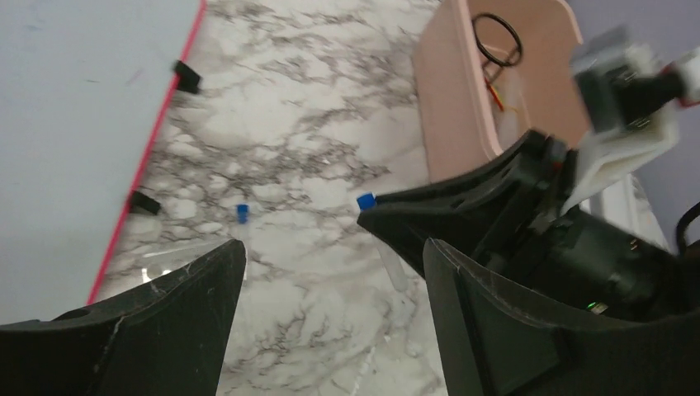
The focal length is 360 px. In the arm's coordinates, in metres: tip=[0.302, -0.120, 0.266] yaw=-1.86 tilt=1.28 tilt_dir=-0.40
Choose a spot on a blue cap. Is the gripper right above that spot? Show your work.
Blue cap: pixel (366, 200)
Going straight down, the gripper lands at: (254, 307)
Gap right in the picture ≈ 0.051 m
Gap up in the picture ≈ 0.061 m
Picture right, in the arm's axes = (cos(yaw), sin(yaw)) = (cos(-1.86), sin(-1.86)) = (-0.285, -0.958)
Picture up, in the arm's axes = (-sin(yaw), cos(yaw)) = (0.958, -0.285)
Move = gap right × picture right + gap up × picture up = 0.051 × (-0.285, -0.958) + 0.061 × (0.958, -0.285) = (0.044, -0.066) m
Goal = tip + move = (0.302, -0.120) + (0.044, -0.066) = (0.346, -0.186) m
Distance to move = √(0.044² + (-0.066)²) = 0.079 m
Lined up (within 0.02 m)? 0.079 ≥ 0.02, so no
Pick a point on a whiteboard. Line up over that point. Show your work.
Whiteboard: pixel (91, 51)
Going straight down, the gripper lands at: (254, 307)
Gap right in the picture ≈ -0.168 m
Gap up in the picture ≈ 0.194 m
Picture right, in the arm's axes = (cos(yaw), sin(yaw)) = (cos(-1.86), sin(-1.86)) = (-0.285, -0.958)
Picture up, in the arm's axes = (-sin(yaw), cos(yaw)) = (0.958, -0.285)
Move = gap right × picture right + gap up × picture up = -0.168 × (-0.285, -0.958) + 0.194 × (0.958, -0.285) = (0.234, 0.106) m
Goal = tip + move = (0.302, -0.120) + (0.234, 0.106) = (0.536, -0.014) m
Distance to move = √(0.234² + 0.106²) = 0.257 m
Already lined up (within 0.02 m)? 0.257 ≥ 0.02, so no
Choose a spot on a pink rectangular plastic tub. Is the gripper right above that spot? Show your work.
Pink rectangular plastic tub: pixel (462, 144)
Going straight down, the gripper lands at: (254, 307)
Gap right in the picture ≈ 0.205 m
Gap up in the picture ≈ 0.180 m
Picture right, in the arm's axes = (cos(yaw), sin(yaw)) = (cos(-1.86), sin(-1.86)) = (-0.285, -0.958)
Picture up, in the arm's axes = (-sin(yaw), cos(yaw)) = (0.958, -0.285)
Move = gap right × picture right + gap up × picture up = 0.205 × (-0.285, -0.958) + 0.180 × (0.958, -0.285) = (0.114, -0.248) m
Goal = tip + move = (0.302, -0.120) + (0.114, -0.248) = (0.416, -0.368) m
Distance to move = √(0.114² + (-0.248)²) = 0.273 m
Lined up (within 0.02 m)? 0.273 ≥ 0.02, so no
